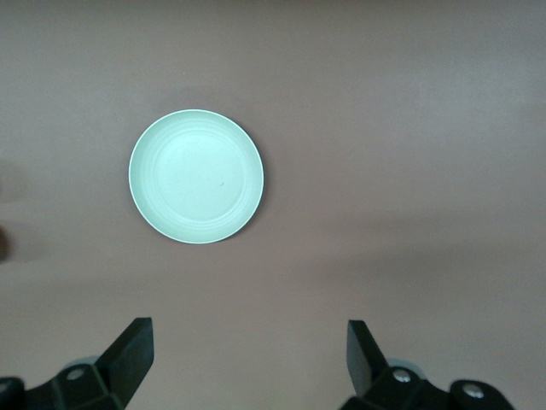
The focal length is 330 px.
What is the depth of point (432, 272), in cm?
62.4
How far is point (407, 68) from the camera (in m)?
0.564
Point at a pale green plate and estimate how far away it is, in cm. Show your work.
Position in the image: (197, 177)
Edges: (129, 176), (264, 176)
Apparent size = 264 - 129 = 135 px
Physical size ≈ 22.7 cm
Distance from the camera = focal length × physical size / apparent size = 330 × 22.7 / 135 = 55.5 cm
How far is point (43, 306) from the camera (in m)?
0.614
